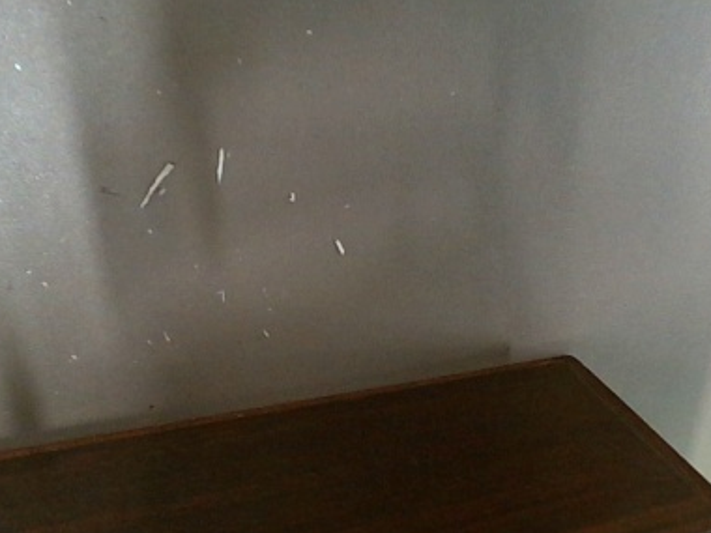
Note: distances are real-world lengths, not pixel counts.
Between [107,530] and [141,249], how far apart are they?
8.8 centimetres

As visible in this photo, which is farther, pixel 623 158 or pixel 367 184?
pixel 623 158

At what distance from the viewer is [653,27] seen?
25.9 centimetres

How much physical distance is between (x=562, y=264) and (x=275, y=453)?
0.440ft

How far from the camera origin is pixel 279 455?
246 mm

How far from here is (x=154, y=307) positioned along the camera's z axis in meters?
0.25

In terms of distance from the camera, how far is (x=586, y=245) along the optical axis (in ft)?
0.94

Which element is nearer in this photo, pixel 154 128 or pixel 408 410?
pixel 154 128

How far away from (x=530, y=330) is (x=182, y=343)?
0.454ft

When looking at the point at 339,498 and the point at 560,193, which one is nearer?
the point at 339,498

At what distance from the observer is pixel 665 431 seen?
0.34 meters

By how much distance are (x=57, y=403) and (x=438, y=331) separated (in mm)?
142

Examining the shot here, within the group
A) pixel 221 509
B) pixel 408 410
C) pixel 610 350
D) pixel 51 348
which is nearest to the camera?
pixel 221 509

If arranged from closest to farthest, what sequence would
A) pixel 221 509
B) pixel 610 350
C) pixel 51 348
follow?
pixel 221 509, pixel 51 348, pixel 610 350

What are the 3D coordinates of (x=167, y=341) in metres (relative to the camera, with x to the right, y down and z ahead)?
(-0.066, 0.026, 0.254)

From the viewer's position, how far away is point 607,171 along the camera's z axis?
27.7cm

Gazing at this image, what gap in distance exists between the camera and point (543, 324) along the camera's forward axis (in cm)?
29.6

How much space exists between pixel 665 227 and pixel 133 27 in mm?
212

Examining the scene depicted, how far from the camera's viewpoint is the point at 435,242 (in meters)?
0.27

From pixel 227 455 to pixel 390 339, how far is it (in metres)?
0.07

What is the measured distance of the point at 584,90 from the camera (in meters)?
0.26

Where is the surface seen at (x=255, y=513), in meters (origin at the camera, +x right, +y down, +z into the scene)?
(-0.031, 0.076, 0.220)

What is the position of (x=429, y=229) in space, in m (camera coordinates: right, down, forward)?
(0.027, -0.013, 0.265)
